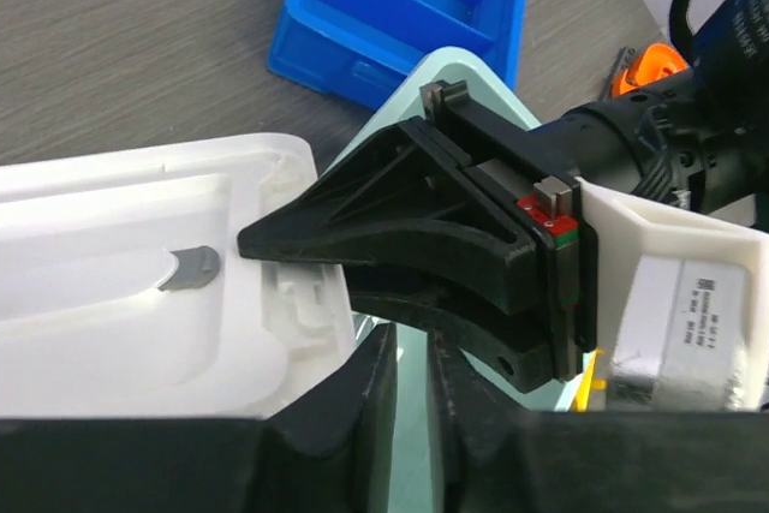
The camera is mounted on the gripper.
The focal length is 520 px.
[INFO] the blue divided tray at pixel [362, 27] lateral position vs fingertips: 4.6 centimeters to the left
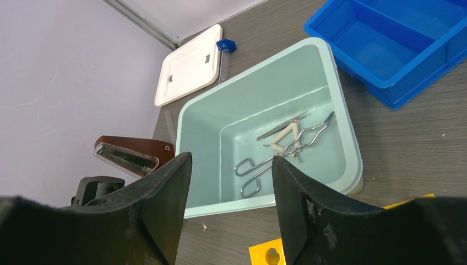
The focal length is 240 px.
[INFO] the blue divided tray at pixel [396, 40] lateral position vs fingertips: 26.6 centimeters to the right
